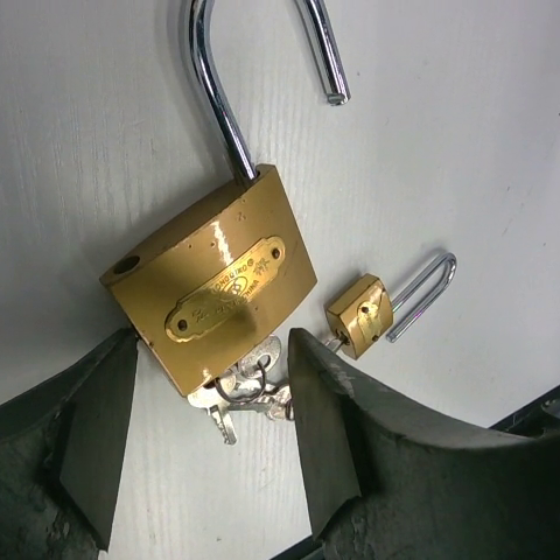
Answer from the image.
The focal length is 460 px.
Q1. how far the brass padlock at (362, 314) from gripper fingers
In cm, please.
A1. 7.5 centimetres.

